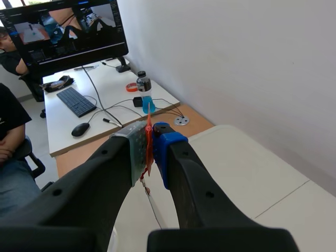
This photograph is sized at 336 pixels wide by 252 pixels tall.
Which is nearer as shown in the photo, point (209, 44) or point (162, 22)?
point (209, 44)

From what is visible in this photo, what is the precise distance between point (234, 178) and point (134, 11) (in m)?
1.247

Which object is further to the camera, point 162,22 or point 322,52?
point 162,22

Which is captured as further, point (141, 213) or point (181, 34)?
point (181, 34)

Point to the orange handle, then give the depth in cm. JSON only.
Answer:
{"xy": [149, 126], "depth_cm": 12.4}

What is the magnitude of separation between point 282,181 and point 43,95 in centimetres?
264.0

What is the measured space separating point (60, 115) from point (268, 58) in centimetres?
110.9

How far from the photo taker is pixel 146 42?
131.9 cm

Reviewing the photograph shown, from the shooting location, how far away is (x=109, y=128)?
3.362 feet

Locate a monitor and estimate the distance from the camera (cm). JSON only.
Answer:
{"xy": [68, 31], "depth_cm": 117.3}

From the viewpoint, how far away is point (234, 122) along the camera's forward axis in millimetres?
827

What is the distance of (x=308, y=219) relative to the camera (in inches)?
14.98

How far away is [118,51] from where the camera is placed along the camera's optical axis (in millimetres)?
1346

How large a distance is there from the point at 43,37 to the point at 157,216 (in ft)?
3.962

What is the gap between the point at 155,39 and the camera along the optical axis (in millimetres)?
1188

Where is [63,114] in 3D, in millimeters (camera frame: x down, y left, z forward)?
(-63, 623, 1188)

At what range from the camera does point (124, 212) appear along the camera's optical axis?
0.438m

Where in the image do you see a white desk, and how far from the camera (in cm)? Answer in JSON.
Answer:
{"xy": [105, 100], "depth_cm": 126.3}

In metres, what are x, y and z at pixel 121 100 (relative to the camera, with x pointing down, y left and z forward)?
(-0.146, 0.293, 1.233)

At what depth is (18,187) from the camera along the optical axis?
39.40 inches
